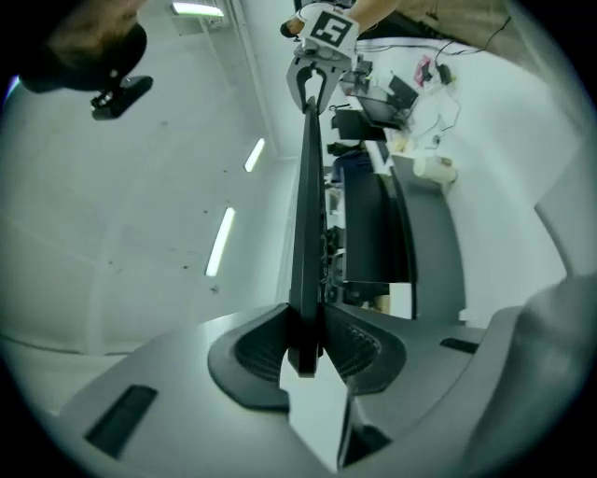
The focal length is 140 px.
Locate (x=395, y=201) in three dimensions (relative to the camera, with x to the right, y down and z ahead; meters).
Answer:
(0.470, -0.174, 0.613)

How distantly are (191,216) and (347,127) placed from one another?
8.801 ft

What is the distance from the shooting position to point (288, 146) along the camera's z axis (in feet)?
12.957

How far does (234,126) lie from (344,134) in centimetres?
337.8

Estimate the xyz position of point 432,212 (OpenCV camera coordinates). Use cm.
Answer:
(50.8, -9.2, 42.7)

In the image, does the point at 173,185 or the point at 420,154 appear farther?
the point at 173,185

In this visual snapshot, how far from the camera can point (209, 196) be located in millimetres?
2495

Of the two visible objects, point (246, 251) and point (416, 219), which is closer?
point (416, 219)

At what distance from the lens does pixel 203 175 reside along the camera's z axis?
2311 millimetres

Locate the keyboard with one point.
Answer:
(307, 234)

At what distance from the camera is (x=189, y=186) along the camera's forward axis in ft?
6.757

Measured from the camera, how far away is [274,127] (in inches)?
134.28

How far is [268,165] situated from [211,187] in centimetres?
232.7

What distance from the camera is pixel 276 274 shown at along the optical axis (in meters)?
3.114

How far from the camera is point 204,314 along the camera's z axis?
7.476ft

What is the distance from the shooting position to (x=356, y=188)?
2.157 feet

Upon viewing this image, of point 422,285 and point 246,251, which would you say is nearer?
point 422,285

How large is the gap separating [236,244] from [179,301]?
5.746 ft
